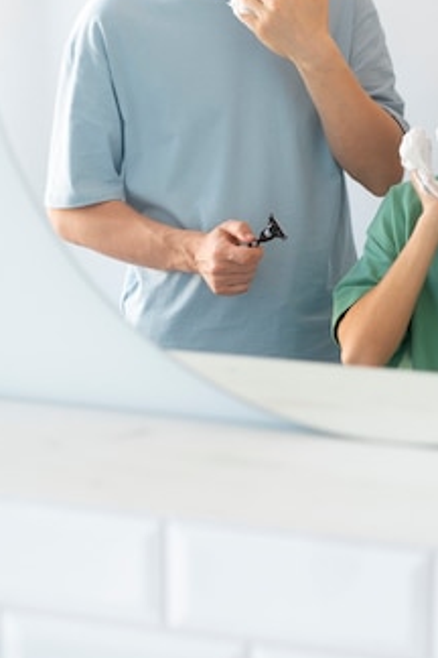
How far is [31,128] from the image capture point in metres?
0.92

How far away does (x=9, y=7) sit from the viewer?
0.90m

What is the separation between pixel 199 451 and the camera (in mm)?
897

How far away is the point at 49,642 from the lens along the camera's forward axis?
88 cm

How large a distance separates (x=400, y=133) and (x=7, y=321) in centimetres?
30

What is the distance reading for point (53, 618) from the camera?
34.4 inches

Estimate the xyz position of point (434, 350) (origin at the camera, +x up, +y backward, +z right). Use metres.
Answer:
(-0.01, -0.86, 0.12)

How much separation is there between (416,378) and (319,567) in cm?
13

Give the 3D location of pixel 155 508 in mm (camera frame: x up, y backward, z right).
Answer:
(-97, -830, -35)

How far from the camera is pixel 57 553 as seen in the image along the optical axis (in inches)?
33.8

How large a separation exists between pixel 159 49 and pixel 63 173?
10 centimetres

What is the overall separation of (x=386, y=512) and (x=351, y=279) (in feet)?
0.44

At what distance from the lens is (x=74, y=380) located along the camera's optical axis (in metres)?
0.98

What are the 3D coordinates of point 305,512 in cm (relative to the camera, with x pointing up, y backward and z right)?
(-10, -81, 5)

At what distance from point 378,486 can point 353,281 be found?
4.5 inches

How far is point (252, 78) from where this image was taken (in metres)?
0.86

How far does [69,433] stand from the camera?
0.94 m

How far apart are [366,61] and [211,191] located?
0.38ft
